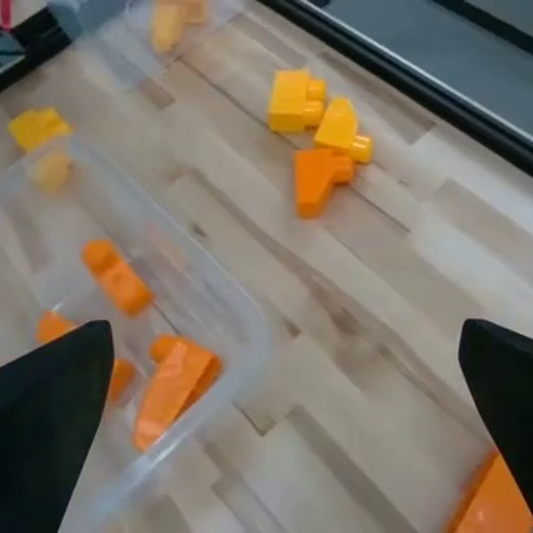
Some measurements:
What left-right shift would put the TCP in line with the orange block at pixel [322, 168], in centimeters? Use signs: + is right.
5.6

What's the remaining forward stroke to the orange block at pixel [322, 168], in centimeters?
38.3

